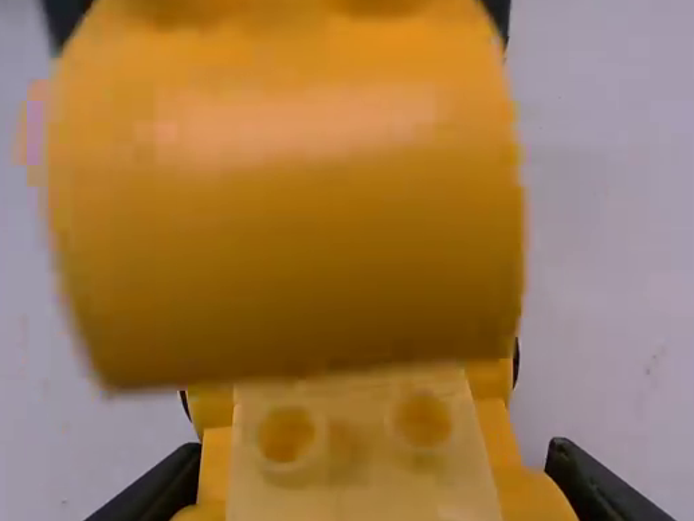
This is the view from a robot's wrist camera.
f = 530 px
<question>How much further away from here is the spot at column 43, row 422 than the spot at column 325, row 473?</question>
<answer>5cm.</answer>
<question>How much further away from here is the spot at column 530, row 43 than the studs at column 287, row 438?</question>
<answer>15cm.</answer>
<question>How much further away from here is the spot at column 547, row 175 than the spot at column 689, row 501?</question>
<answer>7cm.</answer>
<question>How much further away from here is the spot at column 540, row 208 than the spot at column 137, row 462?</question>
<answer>4cm.</answer>
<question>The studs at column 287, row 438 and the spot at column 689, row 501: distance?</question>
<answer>8cm.</answer>
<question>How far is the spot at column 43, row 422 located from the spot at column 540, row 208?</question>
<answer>14cm.</answer>
